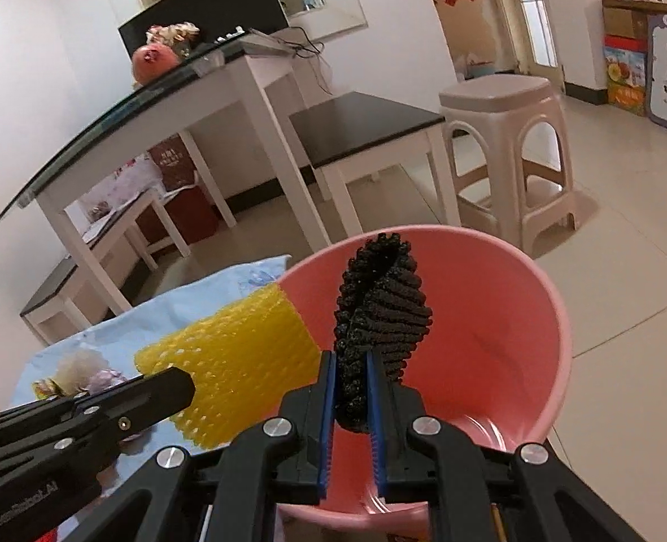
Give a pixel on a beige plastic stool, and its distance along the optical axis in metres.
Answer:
(513, 115), 0.694 metres

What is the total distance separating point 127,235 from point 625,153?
2.59m

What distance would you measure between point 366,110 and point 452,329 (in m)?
0.87

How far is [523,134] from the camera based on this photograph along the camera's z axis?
715 millimetres

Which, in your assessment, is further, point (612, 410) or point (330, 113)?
point (330, 113)

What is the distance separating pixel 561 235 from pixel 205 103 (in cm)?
102.2

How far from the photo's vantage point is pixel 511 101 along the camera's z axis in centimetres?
68.6

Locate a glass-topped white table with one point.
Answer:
[219,87]

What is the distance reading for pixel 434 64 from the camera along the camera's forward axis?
1.53m

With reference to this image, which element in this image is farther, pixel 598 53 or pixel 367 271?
pixel 598 53

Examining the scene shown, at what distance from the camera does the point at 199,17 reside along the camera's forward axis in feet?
3.69

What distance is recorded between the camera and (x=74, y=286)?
94.6 cm

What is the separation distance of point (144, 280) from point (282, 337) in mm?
1909

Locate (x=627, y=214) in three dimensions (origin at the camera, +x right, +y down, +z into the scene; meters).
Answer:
(0.986, -0.195, 0.849)

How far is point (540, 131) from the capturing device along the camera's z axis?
1.40 metres

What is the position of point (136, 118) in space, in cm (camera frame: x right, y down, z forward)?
(-39.9, -30.4, 56.8)

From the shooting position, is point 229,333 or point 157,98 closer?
point 229,333

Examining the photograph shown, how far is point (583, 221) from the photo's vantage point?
2.979 ft

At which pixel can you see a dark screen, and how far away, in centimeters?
(208, 11), 111.5 centimeters

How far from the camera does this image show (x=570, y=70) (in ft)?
5.56
